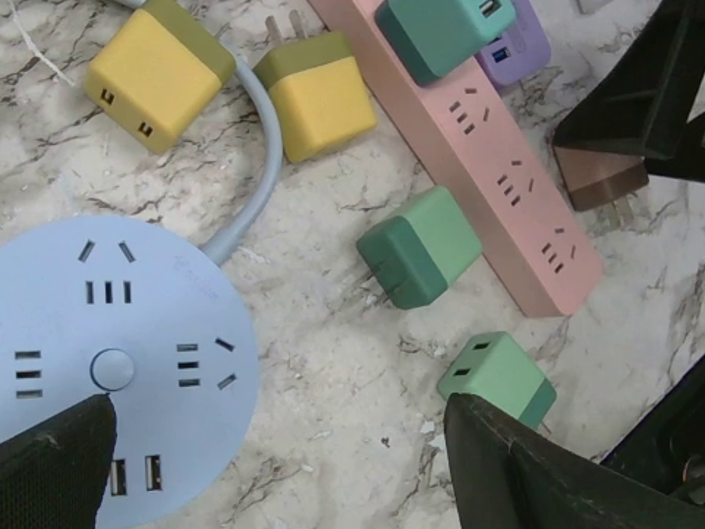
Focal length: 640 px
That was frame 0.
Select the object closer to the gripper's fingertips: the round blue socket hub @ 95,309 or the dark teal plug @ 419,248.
round blue socket hub
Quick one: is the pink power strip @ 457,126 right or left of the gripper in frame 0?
right
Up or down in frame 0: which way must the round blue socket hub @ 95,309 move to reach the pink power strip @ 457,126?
up
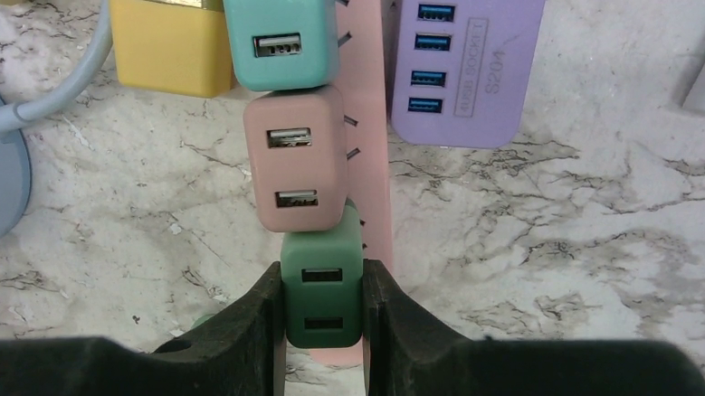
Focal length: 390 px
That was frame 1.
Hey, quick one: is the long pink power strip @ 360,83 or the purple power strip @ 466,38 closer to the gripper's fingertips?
long pink power strip
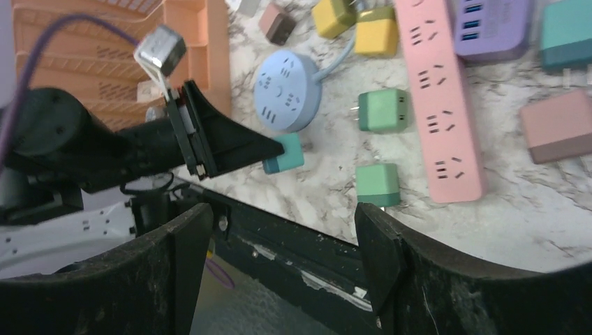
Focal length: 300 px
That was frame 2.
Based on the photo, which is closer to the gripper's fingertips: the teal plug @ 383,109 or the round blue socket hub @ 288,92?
teal plug
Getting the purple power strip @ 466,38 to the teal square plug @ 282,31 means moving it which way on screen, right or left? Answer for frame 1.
left
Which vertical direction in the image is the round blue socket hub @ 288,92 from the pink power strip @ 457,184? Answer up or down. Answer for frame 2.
up
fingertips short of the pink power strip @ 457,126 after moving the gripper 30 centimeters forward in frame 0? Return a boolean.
false
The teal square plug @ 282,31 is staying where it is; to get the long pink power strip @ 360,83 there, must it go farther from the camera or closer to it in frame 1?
closer
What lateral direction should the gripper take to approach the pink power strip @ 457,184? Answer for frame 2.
right
